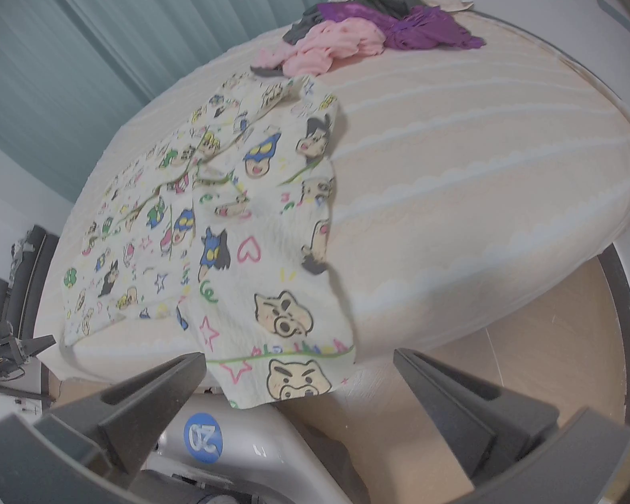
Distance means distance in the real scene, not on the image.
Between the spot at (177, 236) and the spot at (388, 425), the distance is 60.4 cm.
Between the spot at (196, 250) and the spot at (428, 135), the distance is 27.1 cm.
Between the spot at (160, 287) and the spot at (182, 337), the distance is 6.4 cm.
